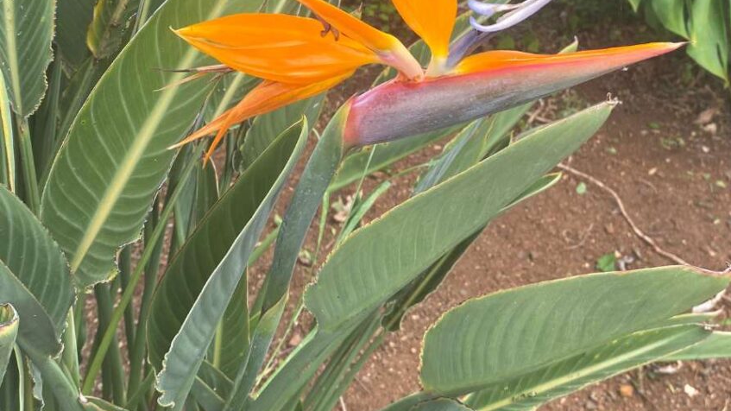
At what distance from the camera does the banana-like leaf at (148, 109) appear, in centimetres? 68.8 cm
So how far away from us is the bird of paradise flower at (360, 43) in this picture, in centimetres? 61.7 cm
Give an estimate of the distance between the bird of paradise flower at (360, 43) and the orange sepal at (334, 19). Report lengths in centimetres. 2.4 cm
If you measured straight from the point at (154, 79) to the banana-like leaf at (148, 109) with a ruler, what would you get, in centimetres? 1.9 cm
